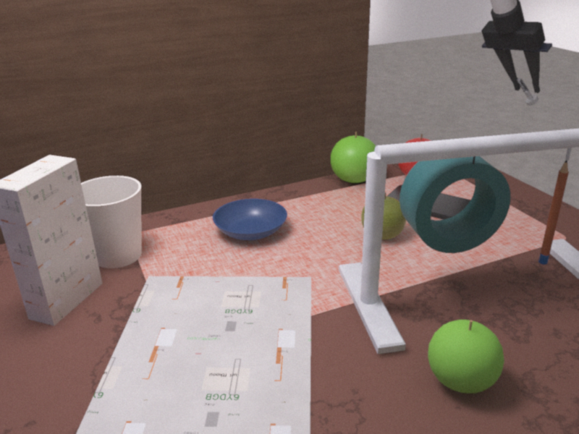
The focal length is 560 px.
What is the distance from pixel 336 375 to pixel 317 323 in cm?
8.4

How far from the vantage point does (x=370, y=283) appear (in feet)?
2.065

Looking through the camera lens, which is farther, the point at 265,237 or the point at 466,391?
the point at 265,237

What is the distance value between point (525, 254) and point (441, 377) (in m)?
0.308

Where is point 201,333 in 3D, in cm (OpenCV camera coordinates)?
(-9.8, 13.0, 62.1)

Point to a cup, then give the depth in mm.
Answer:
(114, 219), 701 mm

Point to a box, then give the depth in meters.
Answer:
[49,237], 0.611 meters

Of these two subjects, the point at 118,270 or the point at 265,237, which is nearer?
the point at 118,270

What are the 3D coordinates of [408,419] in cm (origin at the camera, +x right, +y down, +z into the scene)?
(10.9, 18.5, 51.2)

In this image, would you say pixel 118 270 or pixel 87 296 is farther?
pixel 118 270

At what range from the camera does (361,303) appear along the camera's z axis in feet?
2.117

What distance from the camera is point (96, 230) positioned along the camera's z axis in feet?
2.316

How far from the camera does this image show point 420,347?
597mm

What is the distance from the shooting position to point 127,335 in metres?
0.622

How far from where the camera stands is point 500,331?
61.7cm

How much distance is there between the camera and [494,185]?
24.01 inches

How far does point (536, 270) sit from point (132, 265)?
0.529m

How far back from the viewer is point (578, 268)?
69.9cm

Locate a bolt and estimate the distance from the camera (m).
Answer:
(530, 98), 1.145 m

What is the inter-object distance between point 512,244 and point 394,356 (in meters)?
0.296
